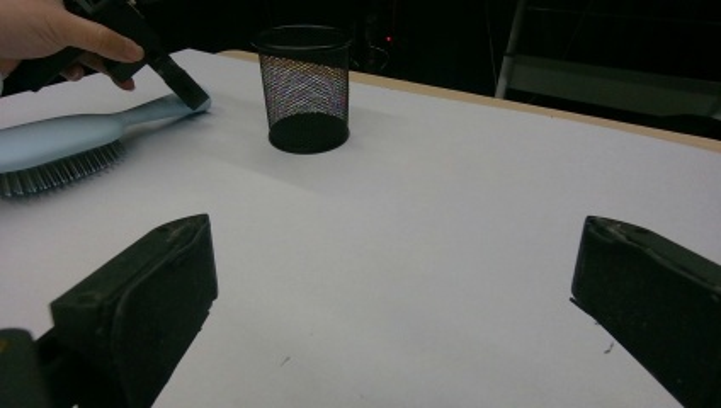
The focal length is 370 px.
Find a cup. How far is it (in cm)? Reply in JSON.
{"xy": [301, 50], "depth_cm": 29.6}
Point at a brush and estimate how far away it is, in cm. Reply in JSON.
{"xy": [58, 148], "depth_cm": 30.0}
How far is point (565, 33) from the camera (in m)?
1.533
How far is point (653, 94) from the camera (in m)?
1.379
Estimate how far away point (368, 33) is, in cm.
186.7
